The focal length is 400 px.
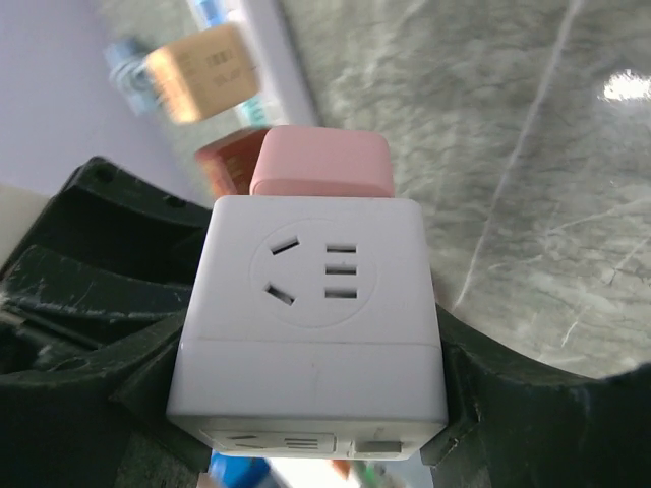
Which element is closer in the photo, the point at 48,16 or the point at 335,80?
the point at 335,80

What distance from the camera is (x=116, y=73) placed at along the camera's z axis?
1.734ft

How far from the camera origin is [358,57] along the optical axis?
0.879 feet

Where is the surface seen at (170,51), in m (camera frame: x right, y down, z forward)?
(-0.115, -0.135, 0.279)

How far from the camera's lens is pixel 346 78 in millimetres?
288

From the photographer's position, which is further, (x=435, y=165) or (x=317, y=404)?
(x=435, y=165)

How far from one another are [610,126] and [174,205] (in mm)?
204

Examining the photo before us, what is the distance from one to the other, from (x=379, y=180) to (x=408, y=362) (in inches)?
2.28

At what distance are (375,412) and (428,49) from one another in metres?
0.21

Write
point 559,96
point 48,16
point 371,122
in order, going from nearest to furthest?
point 559,96 < point 371,122 < point 48,16

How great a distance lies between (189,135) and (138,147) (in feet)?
0.62

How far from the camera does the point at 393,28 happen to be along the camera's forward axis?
0.771ft

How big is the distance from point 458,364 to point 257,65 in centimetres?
29.2

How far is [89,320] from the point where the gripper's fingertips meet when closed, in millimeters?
89

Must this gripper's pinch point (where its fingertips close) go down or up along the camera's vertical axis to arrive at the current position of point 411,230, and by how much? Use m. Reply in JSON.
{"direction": "up", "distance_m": 0.022}

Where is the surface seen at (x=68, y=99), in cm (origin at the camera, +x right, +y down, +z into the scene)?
(-44.3, -23.9, 66.0)

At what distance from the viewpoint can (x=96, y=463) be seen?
0.07 meters

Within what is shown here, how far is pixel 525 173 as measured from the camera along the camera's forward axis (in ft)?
0.73

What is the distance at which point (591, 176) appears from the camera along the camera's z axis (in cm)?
19.6

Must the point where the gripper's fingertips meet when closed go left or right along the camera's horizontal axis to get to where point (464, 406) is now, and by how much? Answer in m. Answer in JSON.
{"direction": "right", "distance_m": 0.030}

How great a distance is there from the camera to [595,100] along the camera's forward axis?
0.578 feet

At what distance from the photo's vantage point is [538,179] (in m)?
0.22

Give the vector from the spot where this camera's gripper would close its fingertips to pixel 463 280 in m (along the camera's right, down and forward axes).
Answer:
(0.108, 0.011, 0.166)

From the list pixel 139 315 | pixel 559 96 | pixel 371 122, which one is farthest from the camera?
pixel 371 122

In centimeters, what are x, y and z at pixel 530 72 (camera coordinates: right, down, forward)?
(9.5, -8.2, 19.0)

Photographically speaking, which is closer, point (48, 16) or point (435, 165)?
point (435, 165)

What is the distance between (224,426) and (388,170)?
0.280ft
